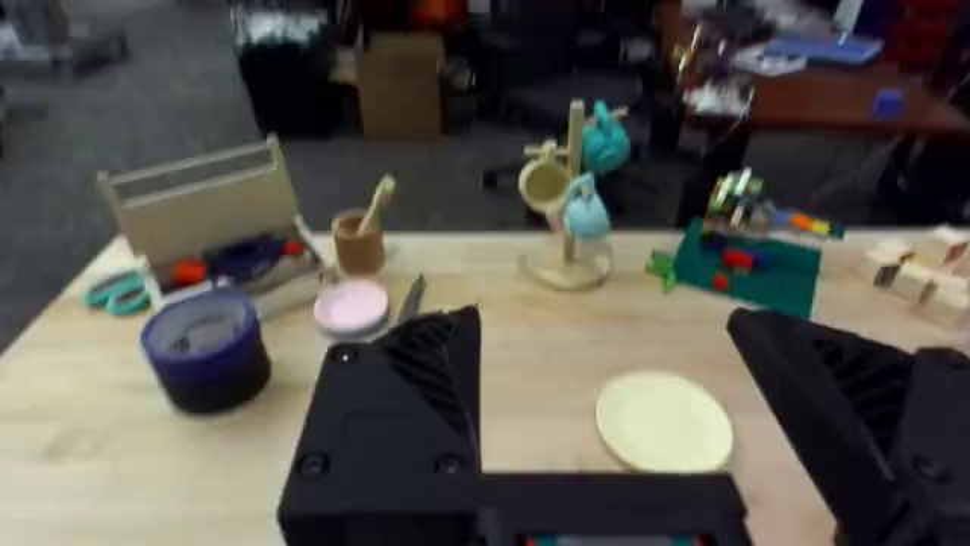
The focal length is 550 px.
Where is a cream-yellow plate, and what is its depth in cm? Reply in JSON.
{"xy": [664, 422], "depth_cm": 49.4}
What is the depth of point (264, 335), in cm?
59.3
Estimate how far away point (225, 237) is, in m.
0.650
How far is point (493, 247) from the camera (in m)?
0.727
